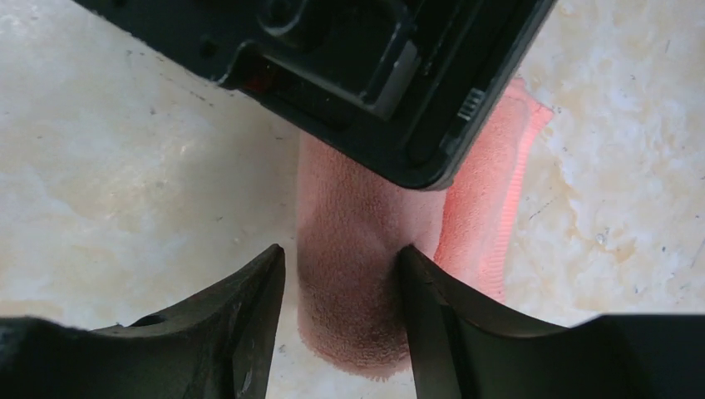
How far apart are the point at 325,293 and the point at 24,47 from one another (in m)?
0.133

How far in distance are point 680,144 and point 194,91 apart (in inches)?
11.34

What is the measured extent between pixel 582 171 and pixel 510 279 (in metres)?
0.076

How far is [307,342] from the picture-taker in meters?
0.140

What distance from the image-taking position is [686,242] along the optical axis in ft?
0.826

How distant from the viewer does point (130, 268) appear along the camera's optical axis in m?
0.144

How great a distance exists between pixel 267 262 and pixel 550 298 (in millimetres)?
187

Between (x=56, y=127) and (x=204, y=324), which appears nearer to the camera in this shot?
(x=204, y=324)

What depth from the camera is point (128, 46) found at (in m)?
0.129

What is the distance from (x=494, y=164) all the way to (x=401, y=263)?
0.068m

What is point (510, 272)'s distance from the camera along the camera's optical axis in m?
0.207

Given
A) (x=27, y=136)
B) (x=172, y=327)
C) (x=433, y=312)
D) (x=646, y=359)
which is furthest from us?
(x=27, y=136)

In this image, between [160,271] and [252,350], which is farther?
[160,271]

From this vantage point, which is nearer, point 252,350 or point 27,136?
point 252,350

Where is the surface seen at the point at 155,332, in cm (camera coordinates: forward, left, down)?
(6.1, 3.4, 2.3)

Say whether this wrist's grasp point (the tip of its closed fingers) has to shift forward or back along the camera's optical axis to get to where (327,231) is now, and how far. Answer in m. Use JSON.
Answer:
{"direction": "back", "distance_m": 0.022}

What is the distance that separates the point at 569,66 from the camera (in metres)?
0.190

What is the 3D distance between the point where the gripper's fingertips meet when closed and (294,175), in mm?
39

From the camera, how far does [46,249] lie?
0.440 ft

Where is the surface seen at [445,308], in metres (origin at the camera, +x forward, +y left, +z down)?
(0.081, -0.021, 0.024)

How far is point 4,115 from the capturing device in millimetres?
122

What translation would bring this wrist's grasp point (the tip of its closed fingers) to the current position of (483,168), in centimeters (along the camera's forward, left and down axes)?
(1.2, -6.2, -3.5)

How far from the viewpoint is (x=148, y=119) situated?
13.6cm

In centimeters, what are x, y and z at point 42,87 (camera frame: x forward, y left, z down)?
(12.4, 10.8, -4.0)

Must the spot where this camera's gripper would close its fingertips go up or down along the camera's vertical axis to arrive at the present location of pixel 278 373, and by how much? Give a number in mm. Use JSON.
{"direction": "down", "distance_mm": 63}

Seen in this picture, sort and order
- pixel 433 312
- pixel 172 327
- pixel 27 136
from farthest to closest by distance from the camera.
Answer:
pixel 27 136 > pixel 433 312 > pixel 172 327

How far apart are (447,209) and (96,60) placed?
149 mm
